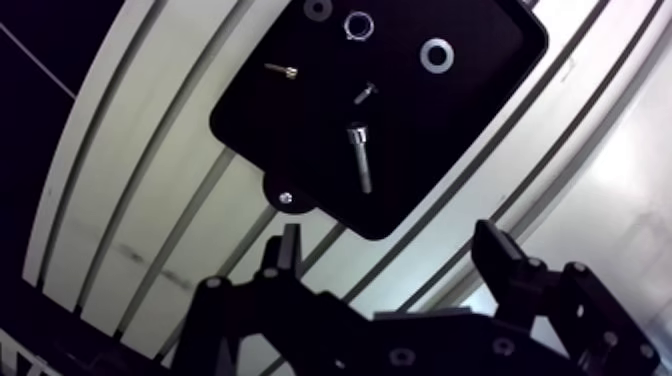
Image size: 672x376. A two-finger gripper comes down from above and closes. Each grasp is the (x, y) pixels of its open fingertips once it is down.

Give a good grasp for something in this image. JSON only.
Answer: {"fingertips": [[323, 160], [394, 146]]}

